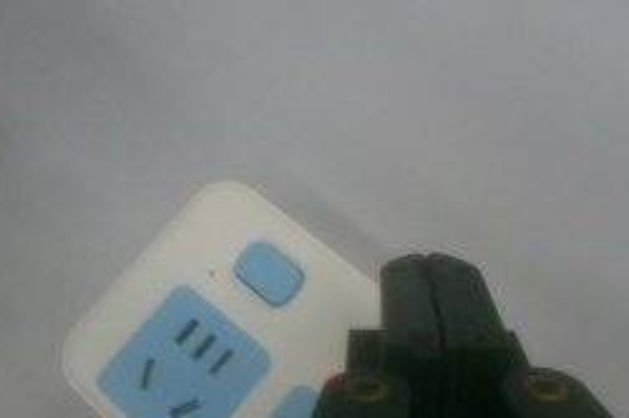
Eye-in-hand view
1. For the log: distance between the power strip at (184, 348) and the blue button at (267, 270)? Roughly is fine.
roughly 3 centimeters
2. Could a parallel gripper set to 0.7 centimeters close around the blue button at (267, 270)? Answer yes or no.
no
